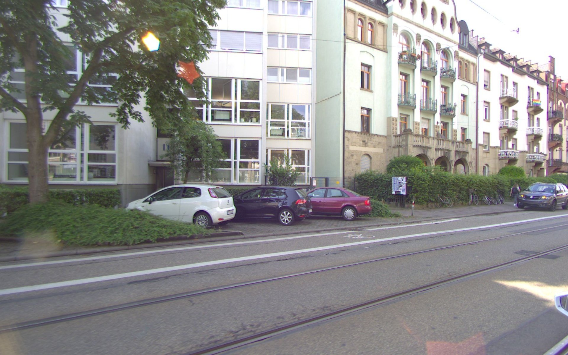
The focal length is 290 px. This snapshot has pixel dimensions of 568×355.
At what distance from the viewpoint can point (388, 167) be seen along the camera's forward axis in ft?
65.3

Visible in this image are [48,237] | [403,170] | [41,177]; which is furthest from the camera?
[403,170]

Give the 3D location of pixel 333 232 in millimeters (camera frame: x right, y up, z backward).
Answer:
(1494, -1605, -9185)

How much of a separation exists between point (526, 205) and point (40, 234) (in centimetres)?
2548

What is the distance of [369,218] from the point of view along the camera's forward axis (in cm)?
1247

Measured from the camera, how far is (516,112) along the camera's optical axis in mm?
38914

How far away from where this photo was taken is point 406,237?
809 centimetres

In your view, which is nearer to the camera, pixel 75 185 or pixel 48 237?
pixel 48 237

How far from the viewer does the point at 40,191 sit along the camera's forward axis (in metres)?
8.61

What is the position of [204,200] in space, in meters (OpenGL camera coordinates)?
(-2.66, -0.64, -9.45)

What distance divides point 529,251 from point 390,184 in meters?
11.7

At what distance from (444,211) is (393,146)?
964 cm

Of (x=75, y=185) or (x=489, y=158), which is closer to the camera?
(x=75, y=185)

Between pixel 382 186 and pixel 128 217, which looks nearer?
pixel 128 217

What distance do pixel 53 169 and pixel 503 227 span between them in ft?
64.3

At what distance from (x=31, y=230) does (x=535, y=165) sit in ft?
185

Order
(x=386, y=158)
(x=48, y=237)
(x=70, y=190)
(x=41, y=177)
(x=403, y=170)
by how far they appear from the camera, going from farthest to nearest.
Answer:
(x=386, y=158), (x=403, y=170), (x=70, y=190), (x=41, y=177), (x=48, y=237)

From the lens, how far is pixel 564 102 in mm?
48656

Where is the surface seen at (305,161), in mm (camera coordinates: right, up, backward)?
(1627, 1510, -24794)

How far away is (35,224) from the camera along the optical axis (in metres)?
7.69

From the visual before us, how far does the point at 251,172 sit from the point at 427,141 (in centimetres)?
1575

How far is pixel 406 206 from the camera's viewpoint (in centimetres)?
1744

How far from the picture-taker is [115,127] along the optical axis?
1443cm
